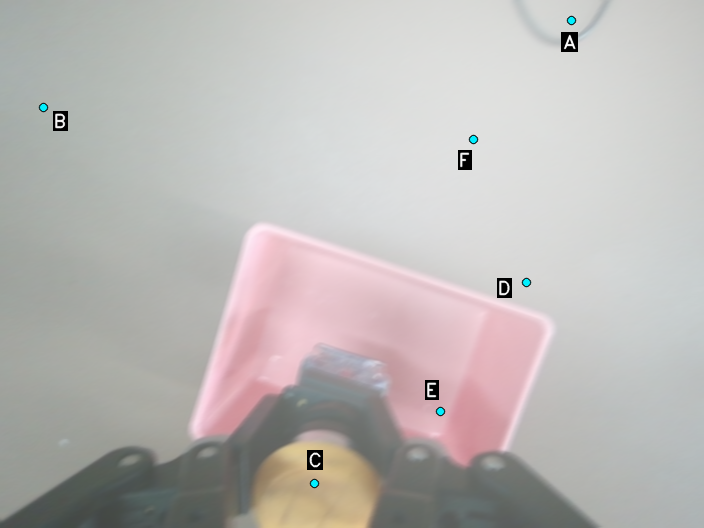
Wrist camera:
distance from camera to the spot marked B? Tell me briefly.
I'd estimate 258 millimeters.
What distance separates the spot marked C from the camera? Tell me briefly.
Close to 119 millimeters.
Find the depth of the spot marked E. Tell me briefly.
About 266 millimeters from the camera.
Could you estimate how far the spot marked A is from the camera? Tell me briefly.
244 millimeters, roughly.
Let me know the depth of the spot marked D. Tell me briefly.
It's 258 millimeters away.
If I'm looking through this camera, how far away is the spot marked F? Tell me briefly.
Approximately 251 millimeters.
